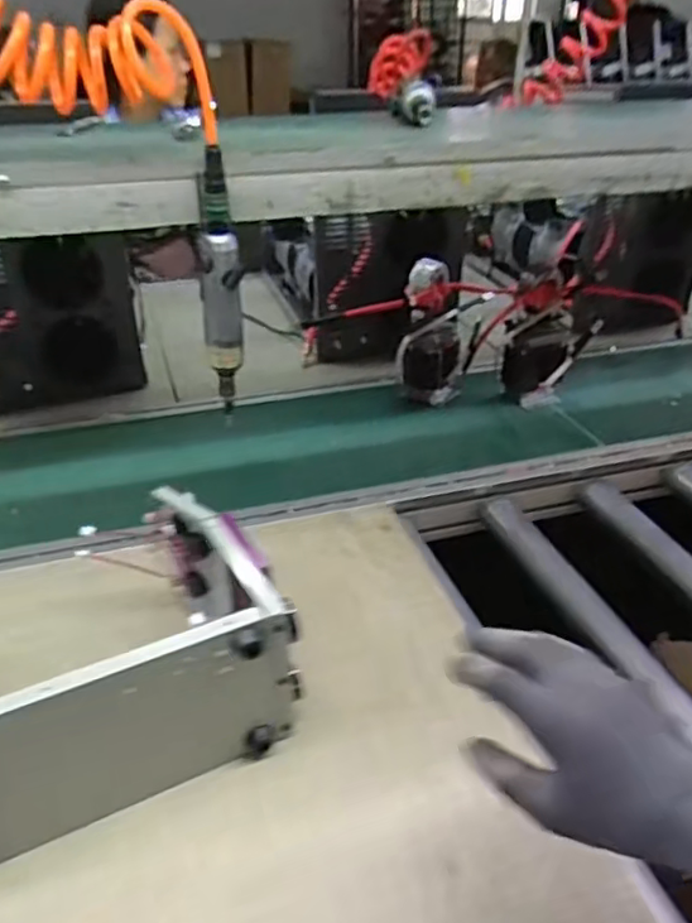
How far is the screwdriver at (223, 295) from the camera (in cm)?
73.1
